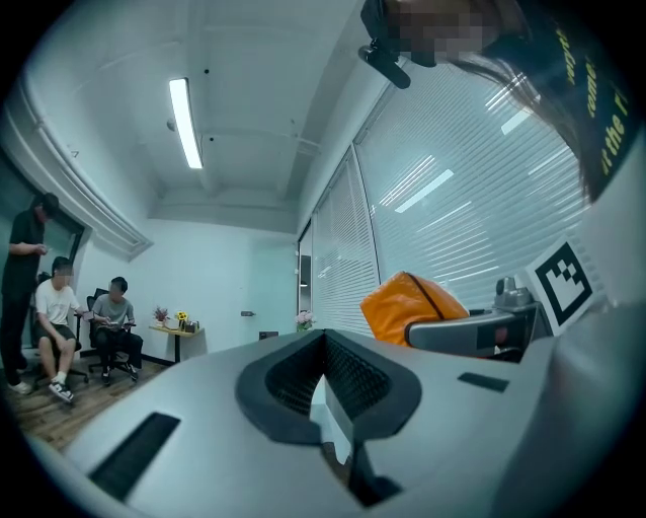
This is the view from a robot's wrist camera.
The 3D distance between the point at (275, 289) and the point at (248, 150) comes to 2.4 m.
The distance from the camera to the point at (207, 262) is 2.2 m.
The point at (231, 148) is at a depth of 2.0 m.
